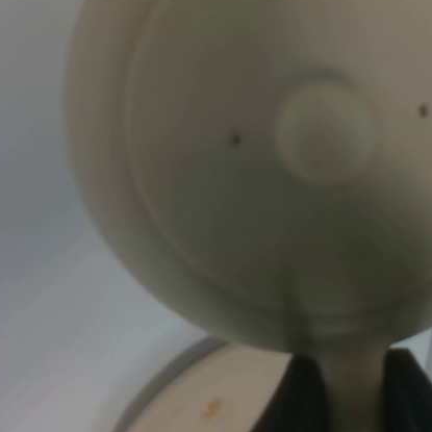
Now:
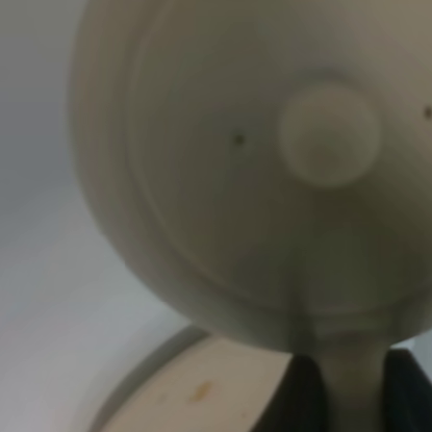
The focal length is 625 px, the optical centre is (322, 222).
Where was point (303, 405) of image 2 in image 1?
on the gripper
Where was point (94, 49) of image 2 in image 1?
[83, 92]
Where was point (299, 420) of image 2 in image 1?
on the gripper
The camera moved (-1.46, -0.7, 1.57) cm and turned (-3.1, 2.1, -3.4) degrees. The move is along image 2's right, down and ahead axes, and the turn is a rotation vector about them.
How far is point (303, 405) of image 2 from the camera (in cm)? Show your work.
Match in image 1: it moves with the camera, so can't triangulate
Depth ≈ 9.4 cm
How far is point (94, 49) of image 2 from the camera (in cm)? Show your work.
Match in image 1: (83, 92)
Lens distortion: small
Corrected for the turn = (83, 92) rotated by (3.1, -2.1, 3.4) degrees = (62, 39)
Shift in x = 62 − 94 = -32 px
Pixels from centre = 62 − 322 = -260 px
Depth = (focal length × move right − pixels from centre × move ahead) / shift = (625 × (-1.46) − (-260) × 1.57) / (-32) = (-912.5 − (-408.2)) / (-32) = -504.3 / (-32) = 15.8 cm
